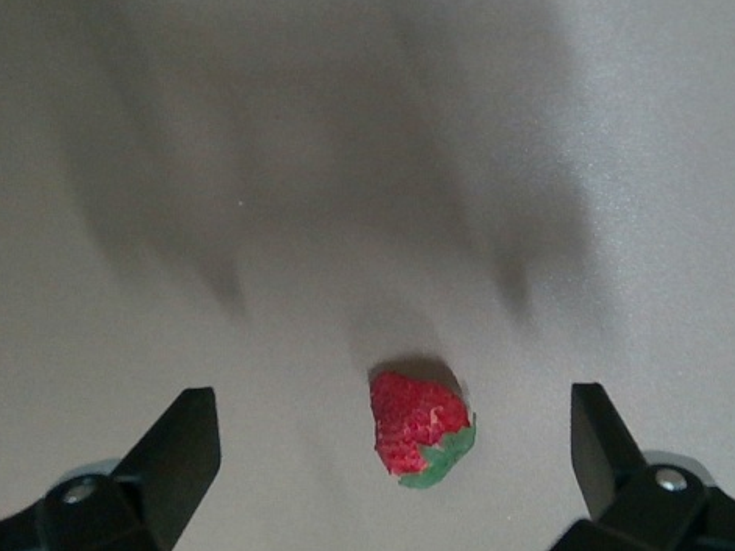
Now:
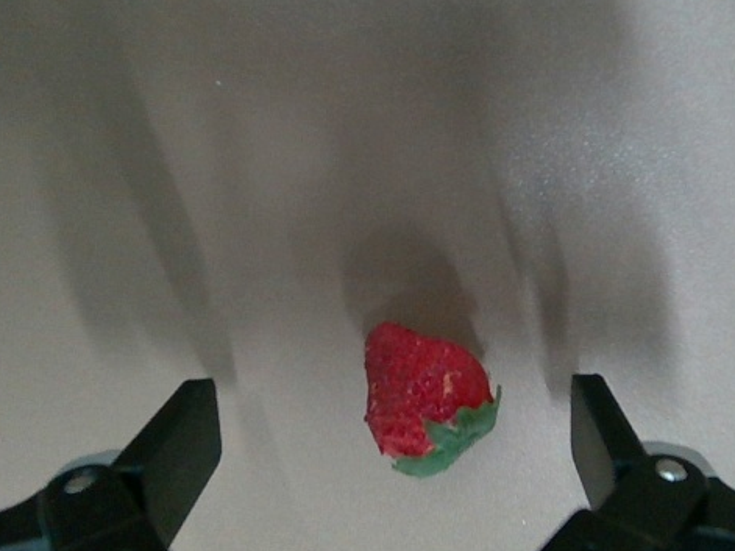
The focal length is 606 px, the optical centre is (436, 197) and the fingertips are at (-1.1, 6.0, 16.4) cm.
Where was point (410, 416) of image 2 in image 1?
[407, 443]
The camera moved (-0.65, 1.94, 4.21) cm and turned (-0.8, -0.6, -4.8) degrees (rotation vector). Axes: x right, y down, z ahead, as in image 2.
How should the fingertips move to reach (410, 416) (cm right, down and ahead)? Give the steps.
Same point in image 1: (407, 443)
Lens distortion: small
With the camera's turn undone = (407, 443) rotated by (0.8, 0.6, 4.8) degrees = (393, 430)
Parallax in x = 393 - 410 = -17 px
Pixels from centre = 393 - 436 = -43 px
Depth = (focal length * move right - pixels from centre * move ahead) / parallax = (606 * (-0.65) - (-43) * 4.21) / (-17) = (-393.9 - (-181.03)) / (-17) = -212.87 / (-17) = 12.5 cm
Right of the camera = (x - centre x) * depth / focal length = (410 - 436) * 12.5 / 606 = -0.5 cm
Down from the camera = (y - centre y) * depth / focal length = (416 - 197) * 12.5 / 606 = 4.5 cm
From the fingertips = (right, down, depth) - fingertips = (-0.5, 4.5, 12.5) - (-1.1, 6.0, 16.4) = (0.6, -1.5, -3.9) cm
Between the fingers? no
